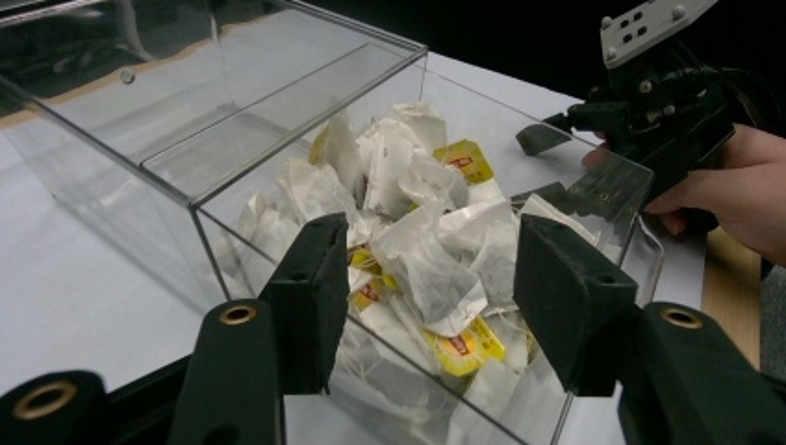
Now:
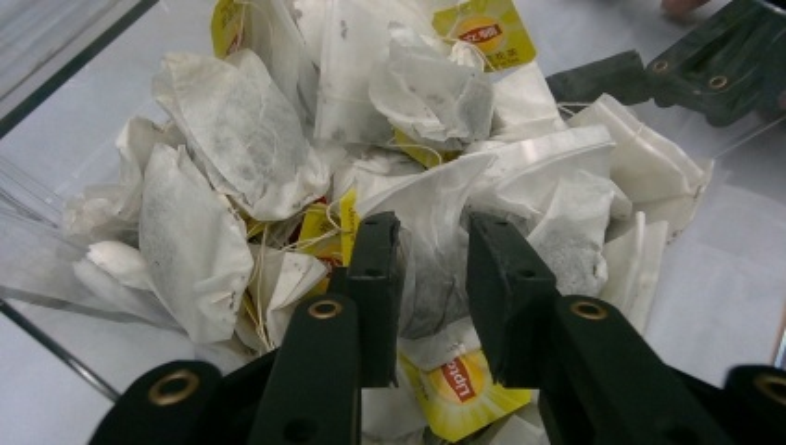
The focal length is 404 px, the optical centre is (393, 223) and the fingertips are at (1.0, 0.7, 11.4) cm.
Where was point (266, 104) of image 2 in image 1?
[336, 190]
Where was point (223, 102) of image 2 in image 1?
[312, 186]
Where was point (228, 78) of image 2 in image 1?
[315, 175]
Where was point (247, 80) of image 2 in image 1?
[325, 176]
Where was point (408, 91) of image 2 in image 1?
[421, 181]
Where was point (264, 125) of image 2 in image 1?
[335, 199]
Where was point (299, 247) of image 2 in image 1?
[352, 266]
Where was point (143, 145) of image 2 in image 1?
[260, 208]
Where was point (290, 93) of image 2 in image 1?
[349, 187]
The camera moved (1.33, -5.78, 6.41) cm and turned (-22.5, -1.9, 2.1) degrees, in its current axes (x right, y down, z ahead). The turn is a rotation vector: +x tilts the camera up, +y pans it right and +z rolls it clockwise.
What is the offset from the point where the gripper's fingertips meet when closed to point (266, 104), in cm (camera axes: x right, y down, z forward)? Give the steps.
Same point in image 1: (336, 190)
Lens distortion: small
With the camera's turn undone = (336, 190) rotated by (22.5, 1.9, -2.1) degrees = (339, 19)
Parallax in y = 19 - 104 = -85 px
Pixels from centre = 19 - 223 = -204 px
Depth = (focal length * move down - pixels from centre * move ahead) / parallax = (404 * (-5.78) - (-204) * 6.41) / (-85) = (-2335.12 - (-1307.64)) / (-85) = -1027.48 / (-85) = 12.1 cm
Right of the camera = (x - centre x) * depth / focal length = (266 - 393) * 12.1 / 404 = -3.8 cm
Down from the camera = (y - centre y) * depth / focal length = (104 - 223) * 12.1 / 404 = -3.6 cm
From the fingertips = (right, down, depth) - fingertips = (-3.8, -3.6, 12.1) - (1.0, 0.7, 11.4) = (-4.8, -4.3, 0.7) cm
Between the fingers? no
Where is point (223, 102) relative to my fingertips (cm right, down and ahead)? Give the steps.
Same point in image 1: (312, 186)
Lens distortion: small
With the camera's turn undone = (312, 186) rotated by (22.5, 1.9, -2.1) degrees = (312, 15)
Parallax in x = 312 - 223 = 89 px
Pixels from centre = 312 - 393 = -81 px
Depth = (focal length * move right - pixels from centre * move ahead) / parallax = (404 * 1.33 - (-81) * 6.41) / 89 = (537.32 - (-519.21)) / 89 = 1056.53 / 89 = 11.9 cm
Right of the camera = (x - centre x) * depth / focal length = (223 - 393) * 11.9 / 404 = -5.0 cm
Down from the camera = (y - centre y) * depth / focal length = (102 - 223) * 11.9 / 404 = -3.6 cm
From the fingertips = (right, down, depth) - fingertips = (-5.0, -3.6, 11.9) - (1.0, 0.7, 11.4) = (-6.0, -4.3, 0.5) cm
Between the fingers? no
